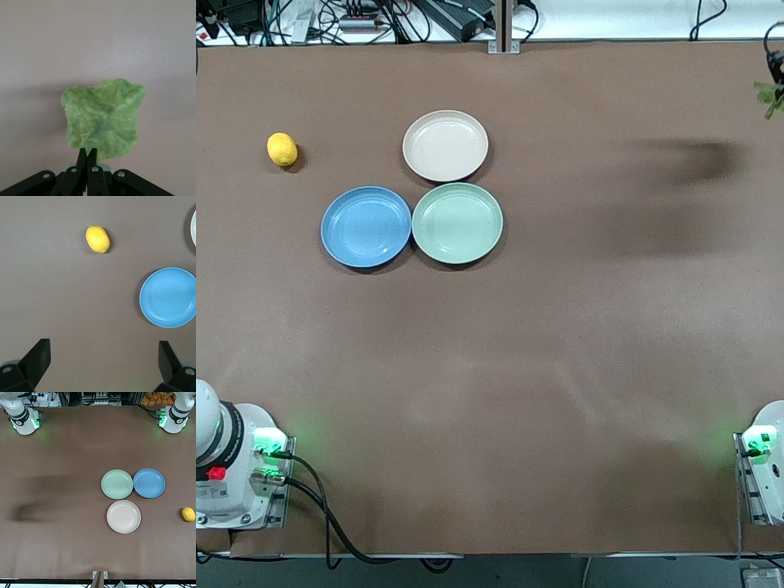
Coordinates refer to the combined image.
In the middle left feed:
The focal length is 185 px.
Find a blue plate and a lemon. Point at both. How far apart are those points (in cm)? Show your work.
Blue plate: at (170, 297), depth ≈ 60.3 cm
Lemon: at (98, 240), depth ≈ 51.8 cm
Offset across the image ≈ 28.5 cm
Depth offset = 60.3 - 51.8 = 8.5 cm
Distance = √(offset across the image² + depth offset²) = √(28.5² + 8.5²) = 29.7 cm
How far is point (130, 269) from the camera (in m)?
0.60
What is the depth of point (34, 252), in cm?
59.5
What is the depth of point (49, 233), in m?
0.58
